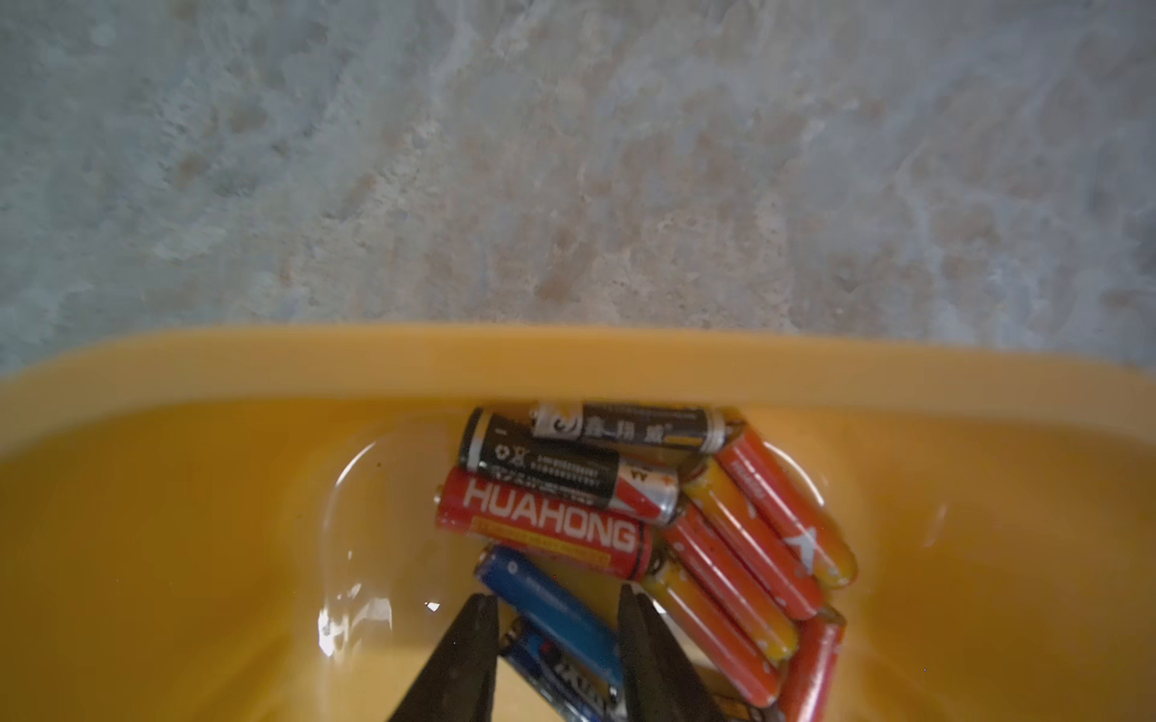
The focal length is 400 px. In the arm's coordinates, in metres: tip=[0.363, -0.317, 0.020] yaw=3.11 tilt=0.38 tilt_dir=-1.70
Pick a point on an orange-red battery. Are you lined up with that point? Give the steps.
Orange-red battery: pixel (744, 457)
Where the gripper would land: (565, 603)
Offset right in the image ~ 0.039 m
Offset up in the image ~ 0.034 m
Image right, in the arm's axes = (cos(yaw), sin(yaw)) = (cos(3.11), sin(3.11)) = (-1.000, 0.032)
Image up, in the arm's axes = (-sin(yaw), cos(yaw)) = (-0.032, -1.000)
Move = offset right * image right + offset up * image up = 0.039 * (-1.000, 0.032) + 0.034 * (-0.032, -1.000) = (-0.040, -0.033) m
New position = tip + move = (0.363, -0.317) + (-0.040, -0.033) = (0.323, -0.350) m
Length of the move = sqrt((-0.040)**2 + (-0.033)**2) = 0.052 m
Lined up (within 0.02 m)? 0.052 >= 0.02, so no
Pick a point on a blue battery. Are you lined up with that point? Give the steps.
Blue battery: pixel (507, 573)
Where the gripper would land: (565, 603)
Offset right in the image ~ -0.013 m
Offset up in the image ~ 0.011 m
Image right, in the arm's axes = (cos(yaw), sin(yaw)) = (cos(3.11), sin(3.11)) = (-1.000, 0.032)
Image up, in the arm's axes = (-sin(yaw), cos(yaw)) = (-0.032, -1.000)
Move = offset right * image right + offset up * image up = -0.013 * (-1.000, 0.032) + 0.011 * (-0.032, -1.000) = (0.013, -0.011) m
New position = tip + move = (0.363, -0.317) + (0.013, -0.011) = (0.376, -0.328) m
Length of the move = sqrt(0.013**2 + (-0.011)**2) = 0.017 m
Lined up (within 0.02 m)? 0.017 < 0.02, so yes
